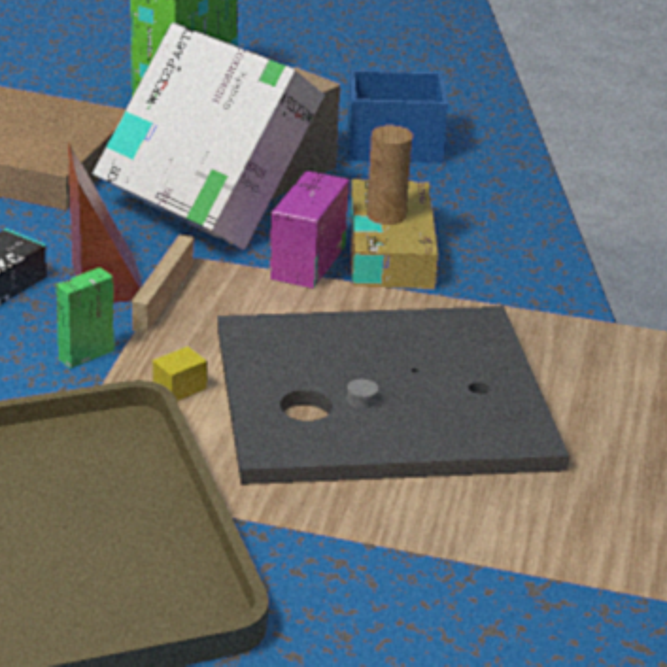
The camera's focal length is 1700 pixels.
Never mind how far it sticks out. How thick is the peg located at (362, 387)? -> 0.019 m
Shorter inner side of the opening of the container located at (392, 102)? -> 0.055 m
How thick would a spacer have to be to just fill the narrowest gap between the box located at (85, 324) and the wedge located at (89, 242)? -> 0.049 m
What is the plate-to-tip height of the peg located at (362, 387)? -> 0.009 m
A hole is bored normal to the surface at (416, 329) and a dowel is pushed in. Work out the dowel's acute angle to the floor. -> 90°
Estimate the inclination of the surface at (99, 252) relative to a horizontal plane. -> 90°
